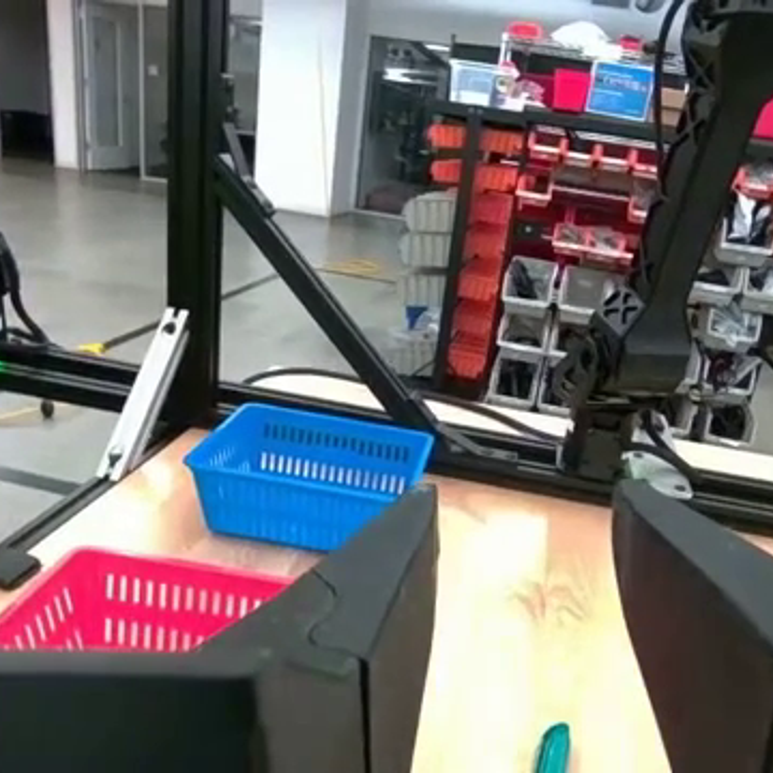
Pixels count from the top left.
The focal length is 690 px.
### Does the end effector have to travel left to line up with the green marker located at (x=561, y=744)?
No.

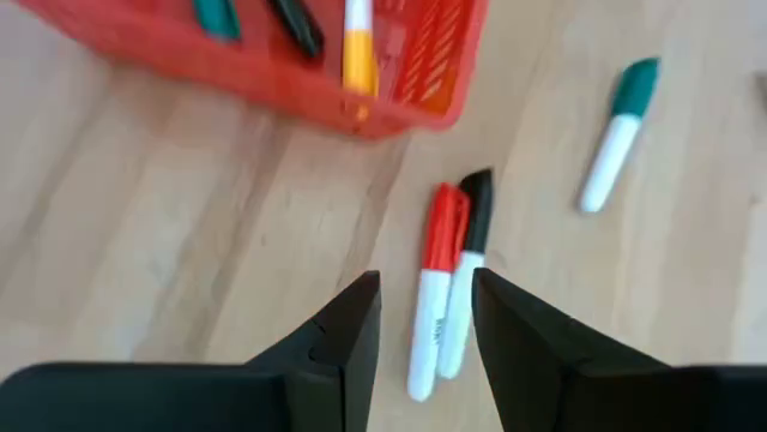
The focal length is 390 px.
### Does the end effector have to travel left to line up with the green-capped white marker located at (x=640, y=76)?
No.

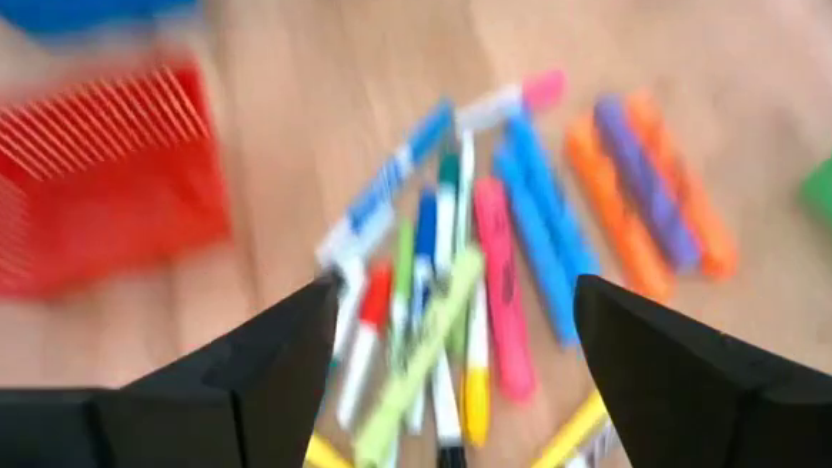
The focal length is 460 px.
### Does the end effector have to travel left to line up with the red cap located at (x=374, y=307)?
Yes.

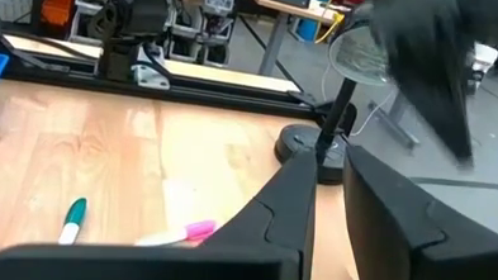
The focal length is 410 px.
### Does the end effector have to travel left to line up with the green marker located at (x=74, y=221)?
Yes.

